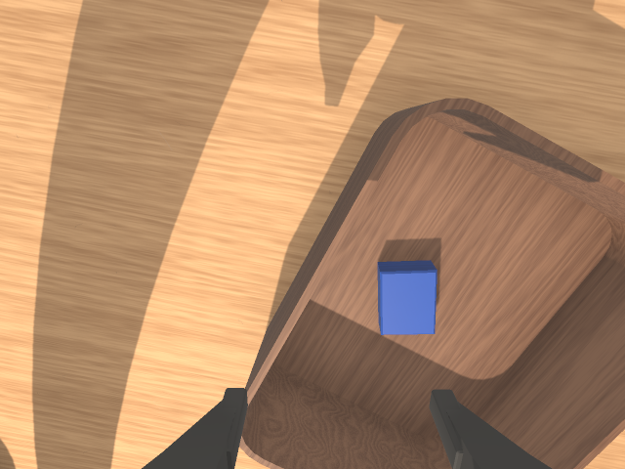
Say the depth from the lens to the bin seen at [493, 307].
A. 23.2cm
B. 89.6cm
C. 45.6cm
A.
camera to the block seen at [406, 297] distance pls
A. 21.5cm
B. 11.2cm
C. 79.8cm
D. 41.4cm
A.
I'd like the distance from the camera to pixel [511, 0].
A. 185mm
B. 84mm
A.
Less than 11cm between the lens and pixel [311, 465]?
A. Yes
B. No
B.
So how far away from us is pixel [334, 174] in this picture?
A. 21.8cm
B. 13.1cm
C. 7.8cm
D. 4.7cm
A.
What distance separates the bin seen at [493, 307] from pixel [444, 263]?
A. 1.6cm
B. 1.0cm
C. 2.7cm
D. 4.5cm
D.
